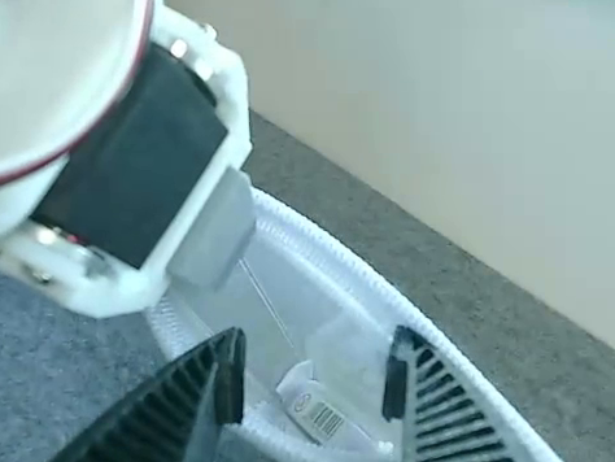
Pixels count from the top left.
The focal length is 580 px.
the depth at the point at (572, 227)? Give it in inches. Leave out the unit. 17.4
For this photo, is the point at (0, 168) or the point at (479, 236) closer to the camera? point at (0, 168)
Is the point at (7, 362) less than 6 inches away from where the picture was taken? nope
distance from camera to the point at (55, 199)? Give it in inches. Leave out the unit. 4.7
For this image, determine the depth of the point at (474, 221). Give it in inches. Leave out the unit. 19.5
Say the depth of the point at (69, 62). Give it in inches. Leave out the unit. 4.3
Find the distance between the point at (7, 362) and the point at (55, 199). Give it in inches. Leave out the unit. 8.8
